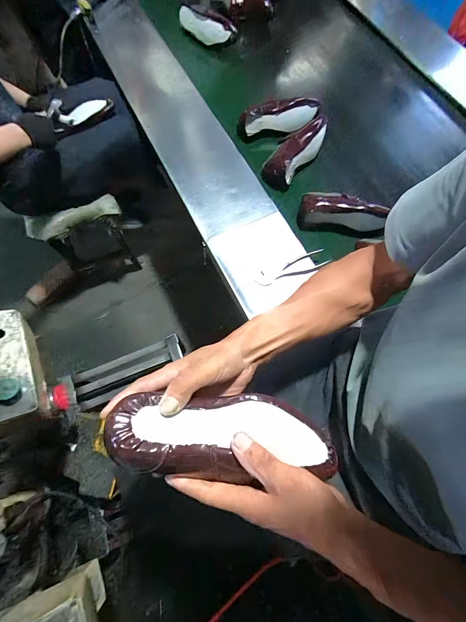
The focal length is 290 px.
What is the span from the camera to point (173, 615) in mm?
1050

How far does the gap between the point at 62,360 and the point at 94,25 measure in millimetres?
1401

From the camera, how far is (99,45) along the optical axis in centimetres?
119.2

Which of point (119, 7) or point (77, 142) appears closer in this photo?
point (77, 142)

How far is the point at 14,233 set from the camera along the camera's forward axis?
138.3 centimetres

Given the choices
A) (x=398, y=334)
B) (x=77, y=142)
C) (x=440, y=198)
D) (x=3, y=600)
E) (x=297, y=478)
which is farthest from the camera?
(x=77, y=142)

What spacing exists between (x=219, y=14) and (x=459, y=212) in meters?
1.321

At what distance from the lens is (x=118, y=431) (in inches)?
10.54

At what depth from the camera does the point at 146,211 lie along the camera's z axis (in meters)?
1.379

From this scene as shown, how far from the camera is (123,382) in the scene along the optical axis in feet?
3.539

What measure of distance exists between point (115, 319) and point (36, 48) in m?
1.356

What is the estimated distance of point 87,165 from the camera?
41.20 inches

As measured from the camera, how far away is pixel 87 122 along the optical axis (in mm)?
935

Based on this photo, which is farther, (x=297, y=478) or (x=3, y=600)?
(x=3, y=600)

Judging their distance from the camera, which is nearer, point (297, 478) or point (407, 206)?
point (297, 478)

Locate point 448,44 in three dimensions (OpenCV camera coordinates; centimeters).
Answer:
(140.1, -173.2, 187.7)

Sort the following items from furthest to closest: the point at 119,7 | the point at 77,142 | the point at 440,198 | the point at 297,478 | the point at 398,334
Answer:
the point at 119,7
the point at 77,142
the point at 398,334
the point at 440,198
the point at 297,478

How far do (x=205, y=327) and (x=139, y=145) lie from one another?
835 mm

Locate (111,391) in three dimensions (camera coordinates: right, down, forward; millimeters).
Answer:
(-452, 299, 1061)

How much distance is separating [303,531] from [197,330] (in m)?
1.239

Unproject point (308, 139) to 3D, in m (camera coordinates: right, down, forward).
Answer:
(0.222, -0.506, 0.847)

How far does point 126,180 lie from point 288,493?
1.279m

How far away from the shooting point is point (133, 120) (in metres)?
0.990
